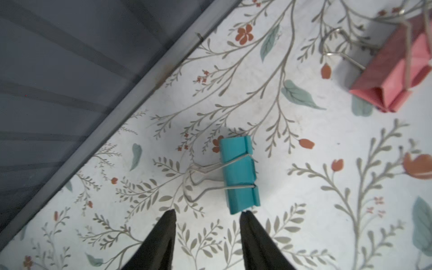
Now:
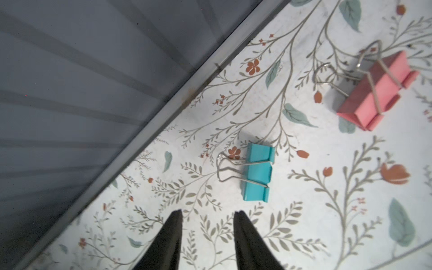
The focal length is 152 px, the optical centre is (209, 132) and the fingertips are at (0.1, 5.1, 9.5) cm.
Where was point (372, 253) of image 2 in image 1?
[391, 266]
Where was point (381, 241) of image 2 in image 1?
[402, 250]
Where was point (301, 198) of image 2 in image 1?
[304, 199]
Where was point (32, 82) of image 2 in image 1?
out of view
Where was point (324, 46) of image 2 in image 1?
[334, 6]
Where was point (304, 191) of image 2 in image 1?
[308, 190]
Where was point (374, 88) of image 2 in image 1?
[409, 52]
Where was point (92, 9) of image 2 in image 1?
out of view
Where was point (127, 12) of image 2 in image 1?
out of view
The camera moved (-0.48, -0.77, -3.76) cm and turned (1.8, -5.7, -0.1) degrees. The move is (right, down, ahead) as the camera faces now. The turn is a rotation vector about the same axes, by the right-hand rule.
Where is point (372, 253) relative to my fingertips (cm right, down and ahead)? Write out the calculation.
Same point in image 1: (391, 266)
Lens distortion: small
Corrected for the turn = (391, 266) rotated by (-1.8, 5.7, 0.1) degrees = (440, 296)
Disparity in x = 440 − 372 = 68 px
Pixels from centre = 440 − 209 = 231 px
Depth = (focal length × move right − pixels from centre × move ahead) / disparity = (152 × (-0.48) − 231 × (-3.76)) / 68 = (-72.96 − (-868.56)) / 68 = 795.6 / 68 = 11.7 cm
Right of the camera ≈ 12.6 cm
Down from the camera ≈ 8.7 cm
From the fingertips = (right, down, depth) − fingertips = (12.6, 8.7, 11.7) − (0.1, 5.1, 9.5) = (12.5, 3.6, 2.2) cm
Between the fingers? no
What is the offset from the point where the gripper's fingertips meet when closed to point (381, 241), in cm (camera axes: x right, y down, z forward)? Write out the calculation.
Same point in image 1: (402, 250)
Lens distortion: small
Corrected for the turn = (402, 250) rotated by (-1.8, 5.7, 0.1) degrees = (454, 277)
Disparity in x = 454 − 381 = 73 px
Pixels from centre = 454 − 209 = 245 px
Depth = (focal length × move right − pixels from centre × move ahead) / disparity = (152 × (-0.48) − 245 × (-3.76)) / 73 = (-72.96 − (-921.2)) / 73 = 848.24 / 73 = 11.6 cm
Right of the camera ≈ 13.1 cm
Down from the camera ≈ 7.8 cm
From the fingertips = (right, down, depth) − fingertips = (13.1, 7.8, 11.6) − (0.1, 5.1, 9.5) = (13.0, 2.7, 2.1) cm
Between the fingers? no
